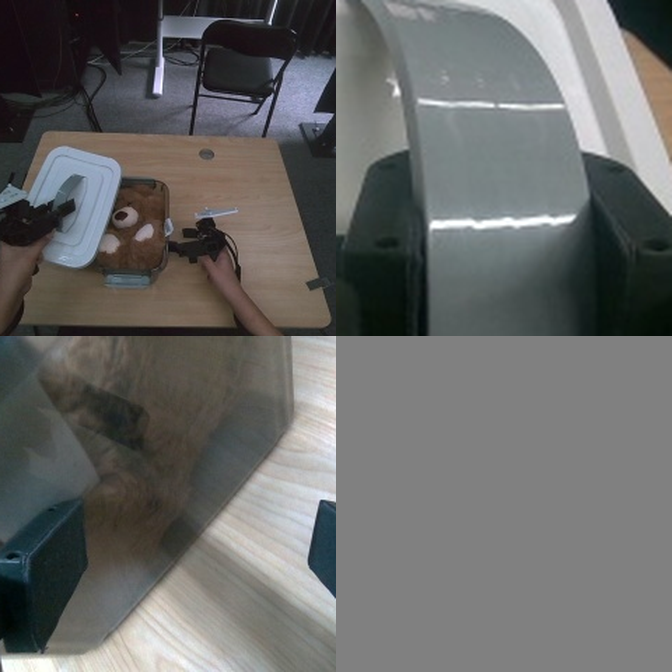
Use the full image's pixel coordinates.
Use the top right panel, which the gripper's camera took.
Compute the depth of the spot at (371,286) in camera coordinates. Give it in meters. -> 0.074 m, roughly.
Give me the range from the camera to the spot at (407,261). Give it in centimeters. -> Roughly 7.4 cm.
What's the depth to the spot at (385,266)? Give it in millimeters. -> 73 mm, roughly.
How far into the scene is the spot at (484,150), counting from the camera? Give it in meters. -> The depth is 0.086 m.
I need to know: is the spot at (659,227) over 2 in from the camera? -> Yes
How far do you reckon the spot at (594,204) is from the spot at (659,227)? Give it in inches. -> The distance is about 0.4 in.
